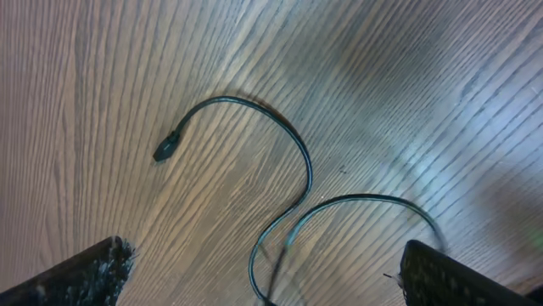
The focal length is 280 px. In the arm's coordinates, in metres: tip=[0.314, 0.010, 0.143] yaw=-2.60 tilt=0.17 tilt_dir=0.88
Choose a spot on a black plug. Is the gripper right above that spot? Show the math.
Black plug: pixel (166, 148)
Spot straight below the gripper: (299, 108)
Offset right in the picture ≈ -0.128 m
Offset up in the picture ≈ -0.048 m
Picture right, in the arm's axes = (cos(yaw), sin(yaw)) = (cos(-2.60), sin(-2.60)) = (-0.857, -0.516)
Picture up, in the arm's axes = (-sin(yaw), cos(yaw)) = (0.516, -0.857)
Move = offset right * picture right + offset up * picture up = -0.128 * (-0.857, -0.516) + (-0.048) * (0.516, -0.857) = (0.085, 0.107) m
Goal = tip + move = (0.314, 0.010) + (0.085, 0.107) = (0.399, 0.117) m
Length of the move = sqrt(0.085^2 + 0.107^2) = 0.137 m
Lined up (within 0.02 m)? 0.137 >= 0.02, so no
